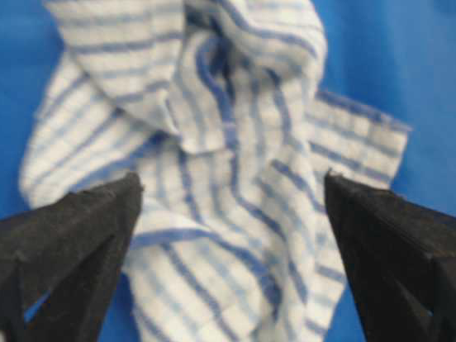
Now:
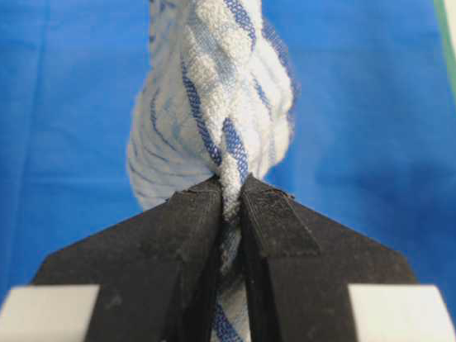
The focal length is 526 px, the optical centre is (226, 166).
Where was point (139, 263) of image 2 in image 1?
on the gripper
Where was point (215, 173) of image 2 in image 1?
moved
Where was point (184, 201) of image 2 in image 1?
on the gripper
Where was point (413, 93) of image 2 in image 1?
out of view
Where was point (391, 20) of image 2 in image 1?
out of view
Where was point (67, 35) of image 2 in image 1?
out of view
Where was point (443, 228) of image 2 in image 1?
out of view
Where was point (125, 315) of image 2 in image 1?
on the gripper
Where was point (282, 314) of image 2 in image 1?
on the gripper
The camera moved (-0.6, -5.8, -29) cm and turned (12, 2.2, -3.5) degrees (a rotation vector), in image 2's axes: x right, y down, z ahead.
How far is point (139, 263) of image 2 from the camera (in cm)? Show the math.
In image 1: it moves with the camera, so can't triangulate
Depth by eye ≈ 9.2 cm
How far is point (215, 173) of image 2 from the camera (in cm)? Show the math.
In image 1: it moved, so can't triangulate
Depth by eye ≈ 14.8 cm
